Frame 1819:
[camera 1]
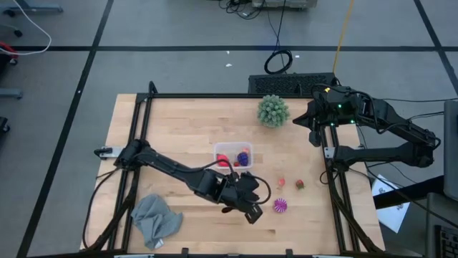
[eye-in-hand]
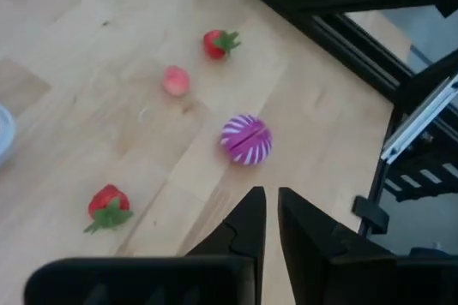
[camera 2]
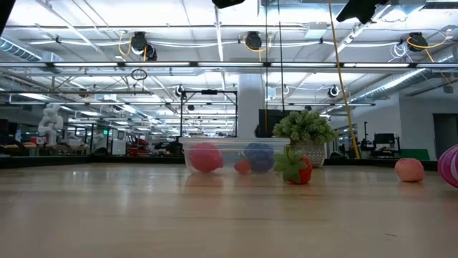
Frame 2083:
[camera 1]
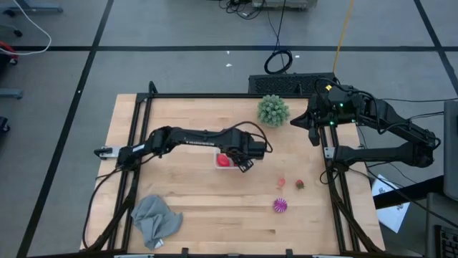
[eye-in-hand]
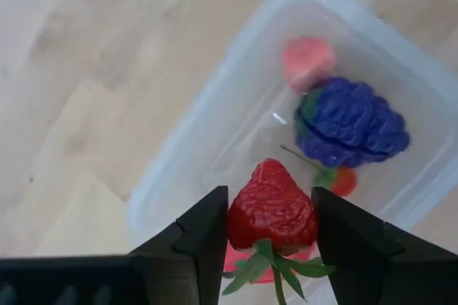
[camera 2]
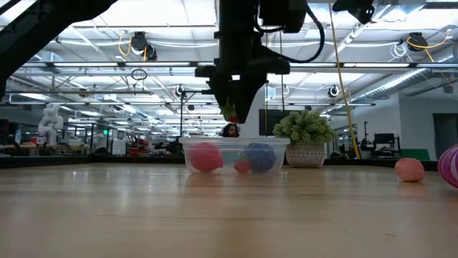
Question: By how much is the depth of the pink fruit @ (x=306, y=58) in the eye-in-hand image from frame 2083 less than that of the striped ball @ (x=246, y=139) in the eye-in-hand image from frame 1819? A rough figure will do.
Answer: 13 centimeters

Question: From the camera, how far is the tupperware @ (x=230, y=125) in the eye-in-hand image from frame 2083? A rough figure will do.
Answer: 19 centimeters

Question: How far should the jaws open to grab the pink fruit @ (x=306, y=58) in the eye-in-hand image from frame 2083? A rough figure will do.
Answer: 3 centimeters

